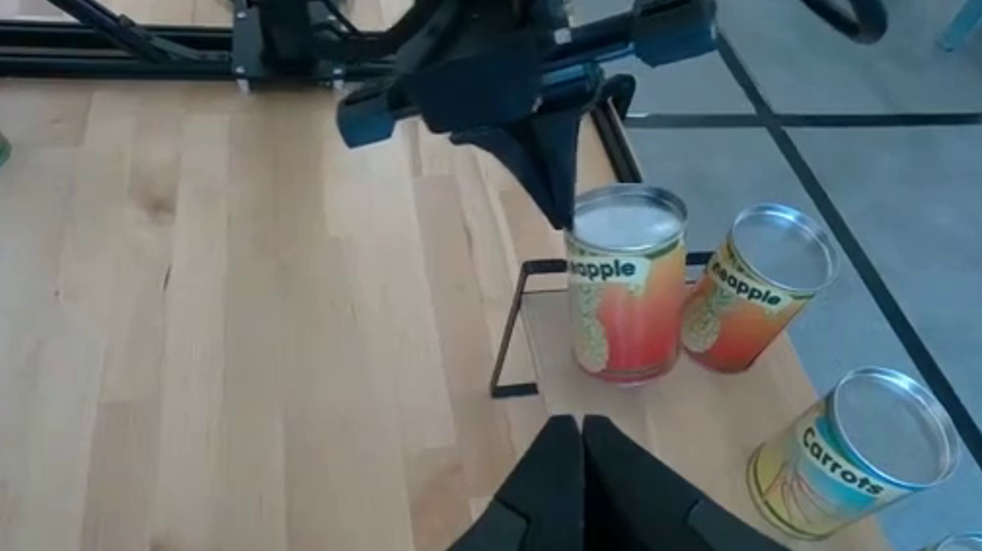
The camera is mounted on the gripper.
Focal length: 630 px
At its longest, the orange-labelled can seen at 774,261 measures roughly 4.4 inches.
The true width of the orange-labelled can seen at 774,261 is 2.4 inches.
